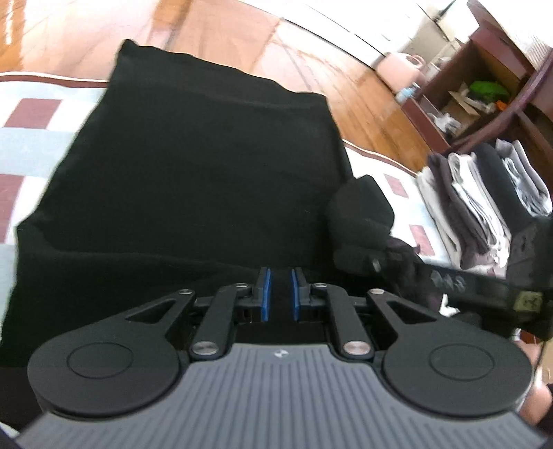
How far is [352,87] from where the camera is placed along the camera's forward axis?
756 mm

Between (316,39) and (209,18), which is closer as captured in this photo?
(209,18)

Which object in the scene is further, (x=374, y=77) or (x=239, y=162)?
(x=374, y=77)

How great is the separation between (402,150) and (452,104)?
652mm

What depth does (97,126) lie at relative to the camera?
7.71 inches

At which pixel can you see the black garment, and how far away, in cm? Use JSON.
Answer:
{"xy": [194, 166], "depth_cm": 23.1}

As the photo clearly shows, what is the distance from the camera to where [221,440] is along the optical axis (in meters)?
0.036

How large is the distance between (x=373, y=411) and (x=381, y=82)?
1.487 metres

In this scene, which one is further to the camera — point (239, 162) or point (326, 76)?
point (326, 76)

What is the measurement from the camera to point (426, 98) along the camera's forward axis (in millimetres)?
938

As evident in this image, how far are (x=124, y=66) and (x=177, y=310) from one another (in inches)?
13.83

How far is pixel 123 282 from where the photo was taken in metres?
0.159

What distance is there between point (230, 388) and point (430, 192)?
60.9cm

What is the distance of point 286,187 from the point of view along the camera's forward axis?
28.6 centimetres

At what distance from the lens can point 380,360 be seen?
5.8cm

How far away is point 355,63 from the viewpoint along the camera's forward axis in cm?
112.3

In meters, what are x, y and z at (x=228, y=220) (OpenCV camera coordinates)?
(-0.049, -0.004, 0.227)

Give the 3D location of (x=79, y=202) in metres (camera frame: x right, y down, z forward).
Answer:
(-0.166, -0.018, 0.160)
